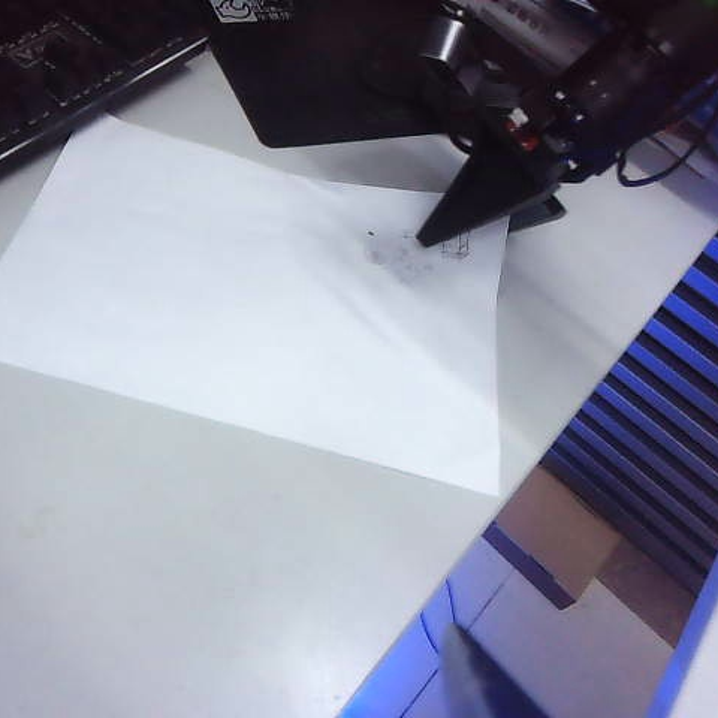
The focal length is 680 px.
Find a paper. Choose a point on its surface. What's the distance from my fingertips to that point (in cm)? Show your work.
Where the fingertips would meet: pixel (205, 633), depth ≈ 9.5 cm
Paper: pixel (246, 299), depth ≈ 40.2 cm
Ahead = object depth - fingertip depth = 40.2 - 9.5 = 30.7 cm
Right of the fingertips ≈ -0.6 cm
Down from the fingertips ≈ -7.4 cm
Distance = √(ahead² + right² + down²) = √(30.7² + (-0.6)² + (-7.4)²) = 31.6 cm
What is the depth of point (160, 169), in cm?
44.8
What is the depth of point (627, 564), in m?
1.206
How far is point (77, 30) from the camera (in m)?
0.447
